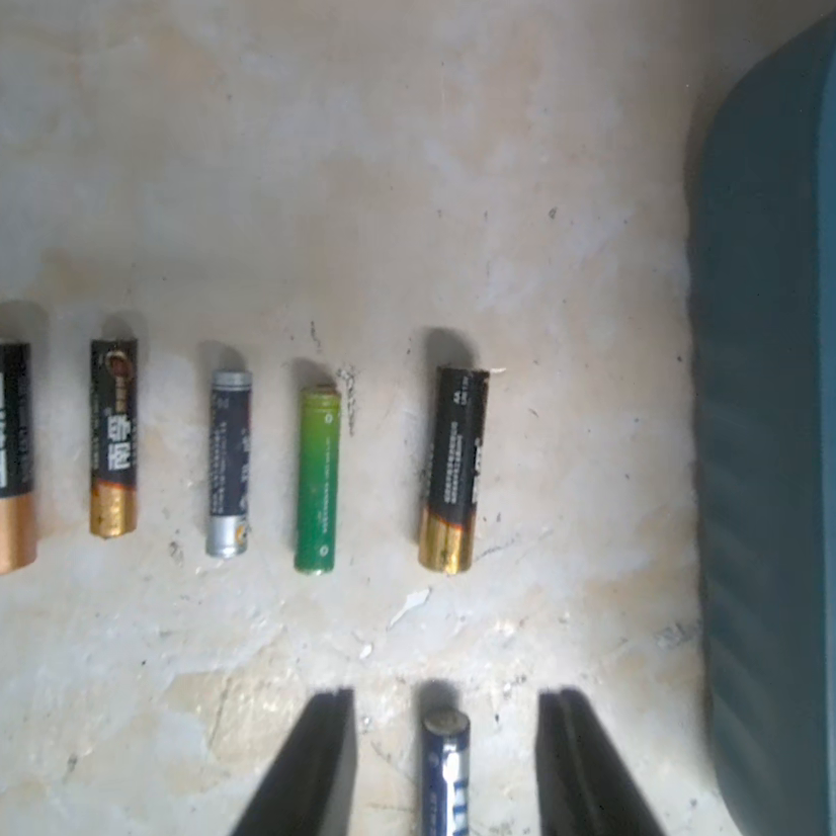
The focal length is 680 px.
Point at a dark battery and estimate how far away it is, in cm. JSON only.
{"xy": [464, 384], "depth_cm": 16.8}
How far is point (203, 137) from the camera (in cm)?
16.6
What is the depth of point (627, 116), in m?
0.19
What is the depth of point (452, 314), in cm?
18.0
